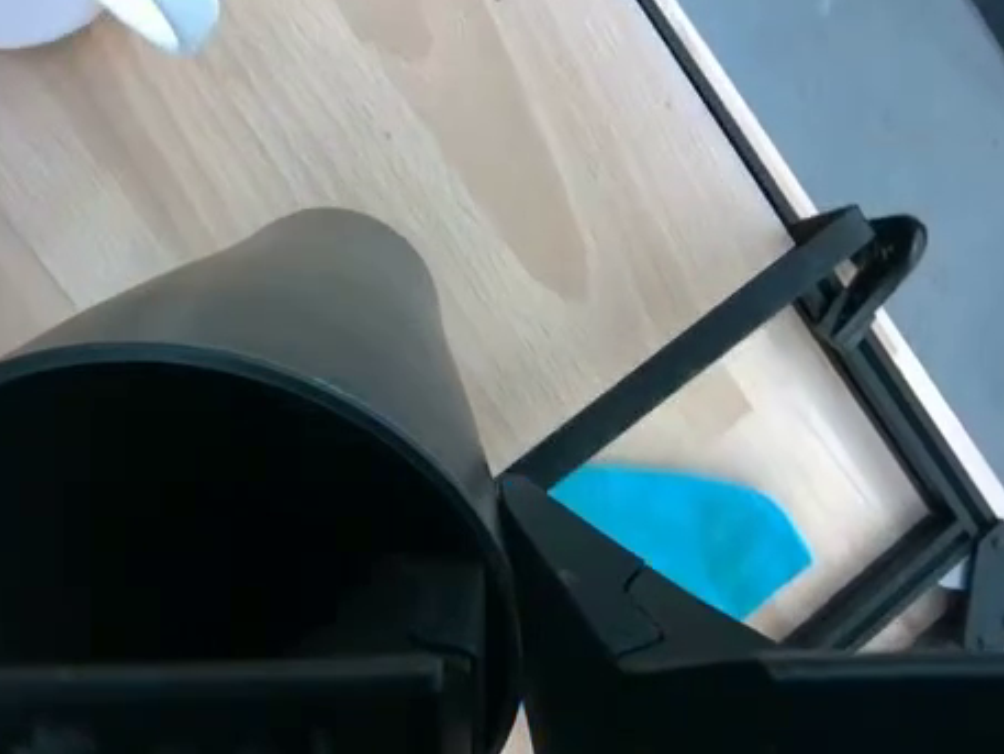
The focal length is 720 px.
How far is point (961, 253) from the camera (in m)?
1.352
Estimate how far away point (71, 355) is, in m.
0.071
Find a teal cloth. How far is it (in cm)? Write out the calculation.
Pixel: (708, 530)
Edge pixels: (607, 464), (784, 582)
Span in the image = √((784 - 607)² + (582 - 464)²) = 213 px
Real span ≈ 12.0 cm
Distance from the camera = focal length × real span / span in the image = 720 × 12.0 / 213 = 40.6 cm
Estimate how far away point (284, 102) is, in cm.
21.5
